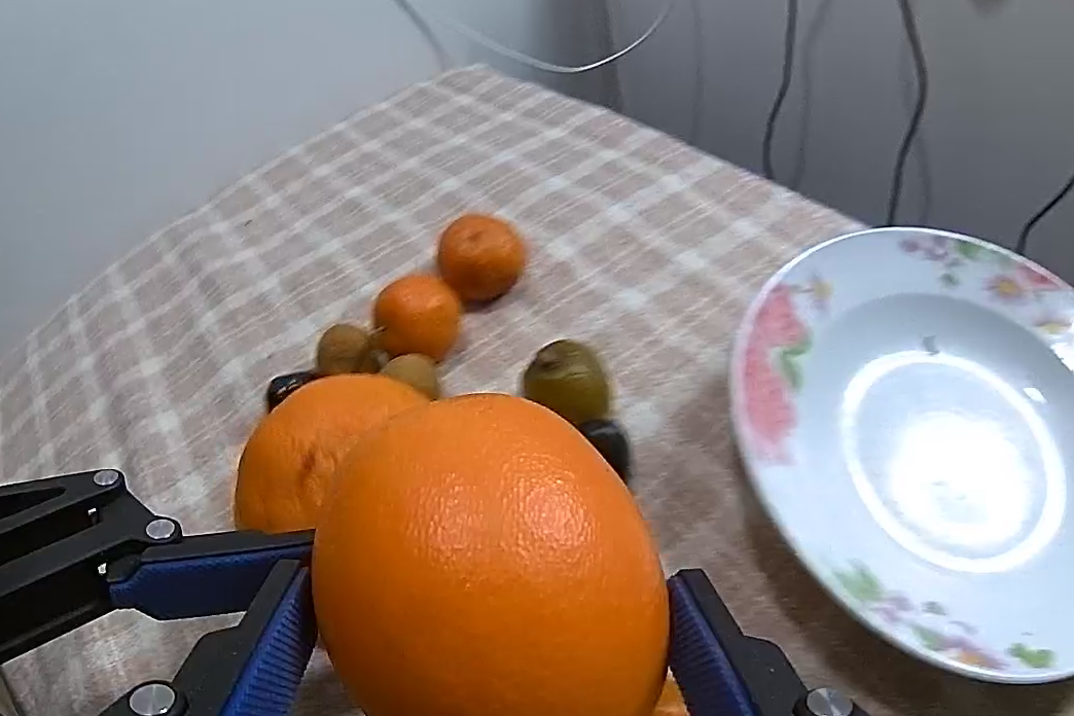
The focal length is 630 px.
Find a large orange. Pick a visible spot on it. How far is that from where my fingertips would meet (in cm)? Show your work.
Where the fingertips would meet: pixel (489, 587), depth ≈ 12.9 cm
Large orange: pixel (488, 573), depth ≈ 9.1 cm
Forward = object depth − fingertip depth = 9.1 − 12.9 = -3.8 cm
Right of the fingertips ≈ -0.1 cm
Down from the fingertips ≈ -1.3 cm
Distance = √(forward² + right² + down²) = √((-3.8)² + (-0.1)² + (-1.3)²) = 4.0 cm
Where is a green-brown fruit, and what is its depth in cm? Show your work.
Pixel: (562, 379)
Edge pixels: (533, 359), (609, 400)
Size in pixels = √((609 − 533)² + (400 − 359)²) = 86 px
Actual size ≈ 2.9 cm
Depth = focal length × actual size ÷ size in pixels = 630 × 2.9 ÷ 86 = 21.2 cm
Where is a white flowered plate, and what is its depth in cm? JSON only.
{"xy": [956, 443], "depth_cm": 17.7}
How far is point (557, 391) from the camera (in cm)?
20.8
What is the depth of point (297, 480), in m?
0.158
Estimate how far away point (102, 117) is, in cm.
33.5
